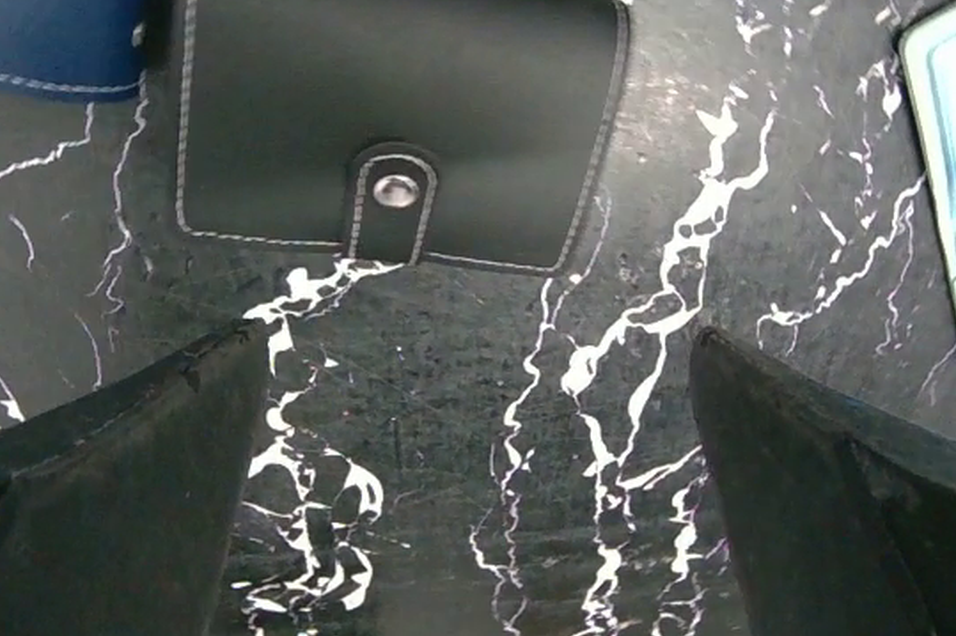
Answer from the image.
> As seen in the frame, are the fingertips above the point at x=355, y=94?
No.
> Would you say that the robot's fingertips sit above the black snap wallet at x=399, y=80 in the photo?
No.
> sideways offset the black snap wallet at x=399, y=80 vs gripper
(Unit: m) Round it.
That's 0.02 m to the left.
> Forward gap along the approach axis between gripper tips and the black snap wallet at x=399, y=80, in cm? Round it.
Something like 6 cm.
